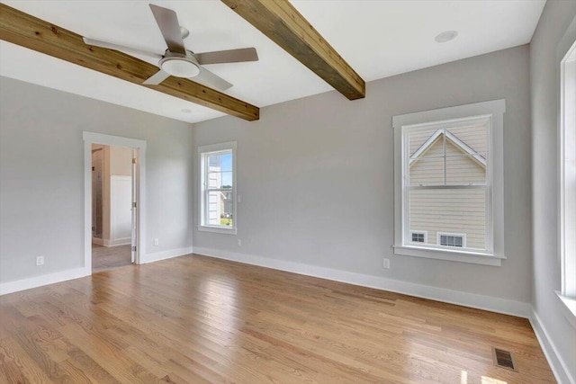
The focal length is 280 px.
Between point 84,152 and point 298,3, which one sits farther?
point 84,152

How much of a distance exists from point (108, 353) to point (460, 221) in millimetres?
3616

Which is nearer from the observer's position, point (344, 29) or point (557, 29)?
point (557, 29)

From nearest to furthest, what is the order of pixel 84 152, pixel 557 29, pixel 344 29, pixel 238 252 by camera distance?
pixel 557 29 → pixel 344 29 → pixel 84 152 → pixel 238 252

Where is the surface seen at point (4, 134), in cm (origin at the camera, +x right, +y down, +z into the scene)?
(-358, -73, 349)

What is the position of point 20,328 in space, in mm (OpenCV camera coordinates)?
(-2465, 1259, 2553)

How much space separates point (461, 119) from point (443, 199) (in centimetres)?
91

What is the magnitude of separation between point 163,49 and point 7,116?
2.41m

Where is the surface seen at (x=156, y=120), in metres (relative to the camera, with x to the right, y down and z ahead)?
(-2.47, -1.33, 5.19)

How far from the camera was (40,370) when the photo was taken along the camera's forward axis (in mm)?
1962

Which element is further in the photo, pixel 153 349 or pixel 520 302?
pixel 520 302

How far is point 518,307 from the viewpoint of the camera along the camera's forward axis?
2.78 metres

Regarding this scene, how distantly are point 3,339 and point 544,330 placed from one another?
14.7ft

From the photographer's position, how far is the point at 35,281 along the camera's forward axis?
12.1 ft

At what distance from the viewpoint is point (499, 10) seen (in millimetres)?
2266

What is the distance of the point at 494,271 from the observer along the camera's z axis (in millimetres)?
2893

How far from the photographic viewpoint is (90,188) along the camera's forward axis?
4.27 m

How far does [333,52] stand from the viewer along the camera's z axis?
9.42 feet

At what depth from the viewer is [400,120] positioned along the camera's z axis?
3.42 m

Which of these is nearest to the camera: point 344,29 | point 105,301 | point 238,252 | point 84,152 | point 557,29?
point 557,29

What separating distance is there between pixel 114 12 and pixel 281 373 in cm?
309

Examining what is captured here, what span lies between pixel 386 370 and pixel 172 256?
455 cm

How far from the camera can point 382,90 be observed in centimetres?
359
